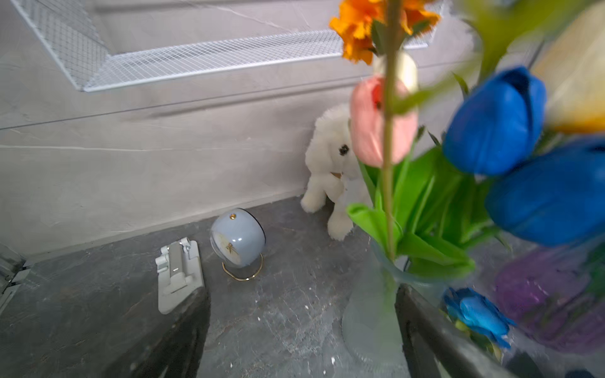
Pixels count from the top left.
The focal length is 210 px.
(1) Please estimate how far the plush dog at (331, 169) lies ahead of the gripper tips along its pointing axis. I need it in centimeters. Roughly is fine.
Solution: Approx. 26cm.
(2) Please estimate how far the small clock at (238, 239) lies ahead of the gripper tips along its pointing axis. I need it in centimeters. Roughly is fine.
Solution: Approx. 18cm.
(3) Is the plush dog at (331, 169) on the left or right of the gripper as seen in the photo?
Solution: Right.
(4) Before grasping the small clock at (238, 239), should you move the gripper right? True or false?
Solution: False
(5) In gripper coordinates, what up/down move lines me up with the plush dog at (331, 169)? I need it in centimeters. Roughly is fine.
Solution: Down 6cm.
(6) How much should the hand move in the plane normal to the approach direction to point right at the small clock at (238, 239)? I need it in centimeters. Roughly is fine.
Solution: Left 10cm / down 13cm.
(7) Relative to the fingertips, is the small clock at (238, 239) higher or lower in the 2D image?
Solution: Higher.
